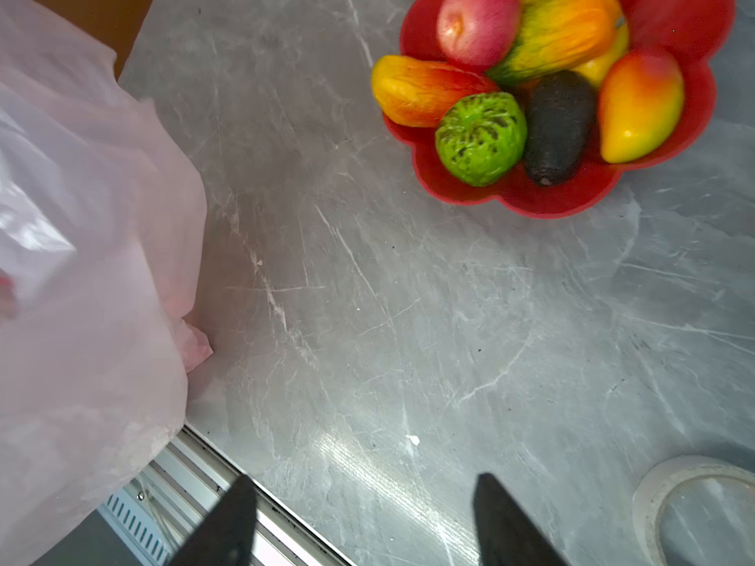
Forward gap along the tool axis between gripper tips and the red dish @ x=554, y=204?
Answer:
20.5 cm.
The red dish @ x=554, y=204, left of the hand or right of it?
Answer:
Right.
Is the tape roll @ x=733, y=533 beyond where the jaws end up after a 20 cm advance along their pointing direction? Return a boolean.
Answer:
False
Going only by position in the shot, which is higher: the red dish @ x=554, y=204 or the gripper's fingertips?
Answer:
The red dish @ x=554, y=204.
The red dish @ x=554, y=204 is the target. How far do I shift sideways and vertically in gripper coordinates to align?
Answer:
Right: 14.6 cm; up: 2.7 cm.
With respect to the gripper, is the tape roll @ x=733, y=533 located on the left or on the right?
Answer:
Right.
